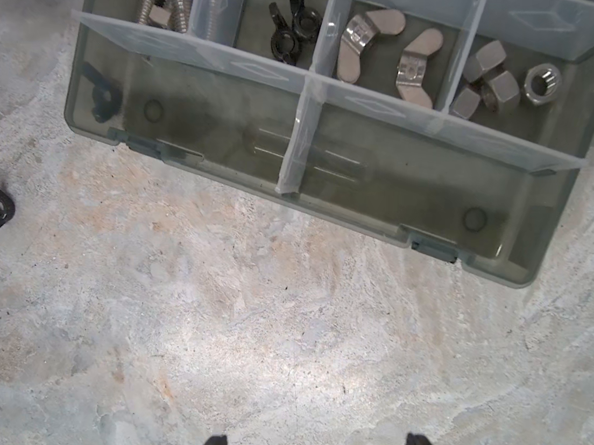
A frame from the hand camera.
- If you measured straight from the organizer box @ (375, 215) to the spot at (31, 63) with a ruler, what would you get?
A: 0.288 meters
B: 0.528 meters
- A
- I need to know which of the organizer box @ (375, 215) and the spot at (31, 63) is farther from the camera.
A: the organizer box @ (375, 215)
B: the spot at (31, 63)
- B
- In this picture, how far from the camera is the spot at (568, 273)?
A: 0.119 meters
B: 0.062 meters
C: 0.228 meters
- C
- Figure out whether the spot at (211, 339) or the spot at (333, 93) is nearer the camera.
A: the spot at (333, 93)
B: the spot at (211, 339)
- A
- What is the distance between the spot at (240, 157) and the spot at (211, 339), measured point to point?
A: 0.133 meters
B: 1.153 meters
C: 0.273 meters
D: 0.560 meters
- A
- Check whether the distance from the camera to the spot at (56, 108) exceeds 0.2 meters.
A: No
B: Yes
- B
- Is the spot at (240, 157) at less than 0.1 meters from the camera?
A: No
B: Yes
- A
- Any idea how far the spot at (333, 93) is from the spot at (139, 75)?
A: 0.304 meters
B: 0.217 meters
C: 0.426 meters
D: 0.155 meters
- D
